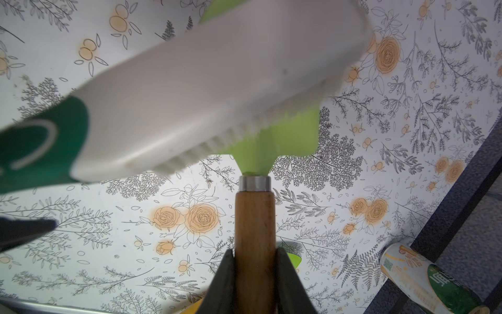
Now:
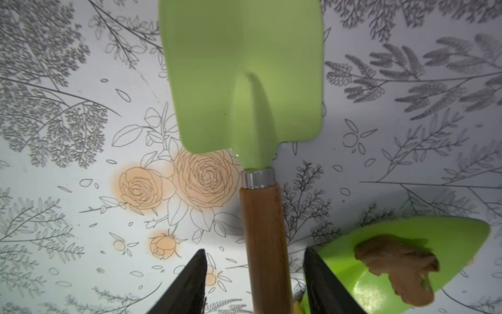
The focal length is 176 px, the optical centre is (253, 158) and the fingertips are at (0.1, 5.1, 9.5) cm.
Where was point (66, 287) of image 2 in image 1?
[84, 264]
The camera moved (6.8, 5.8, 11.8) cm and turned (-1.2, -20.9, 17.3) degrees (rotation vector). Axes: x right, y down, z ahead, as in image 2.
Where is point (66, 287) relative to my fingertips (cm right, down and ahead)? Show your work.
Same point in image 1: (84, 264)
Lens distortion: small
Without the rotation = (84, 264) rotated by (1.2, 20.9, -17.3) degrees = (207, 267)
Shift in x = 207 - 66 = 141 px
Pixels from centre = 207 - 253 = -46 px
Depth = (focal length * move right - pixels from centre * move ahead) / shift = (176 * 6.8 - (-46) * 11.8) / 141 = (1196.8 - (-542.8)) / 141 = 1739.6 / 141 = 12.3 cm
Right of the camera ~ -13.1 cm
Down from the camera ~ 8.4 cm
From the fingertips = (right, down, depth) - fingertips = (-13.1, 8.4, 12.3) - (0.1, 5.1, 9.5) = (-13.2, 3.3, 2.8) cm
Would the fingertips close on that exact spot? no
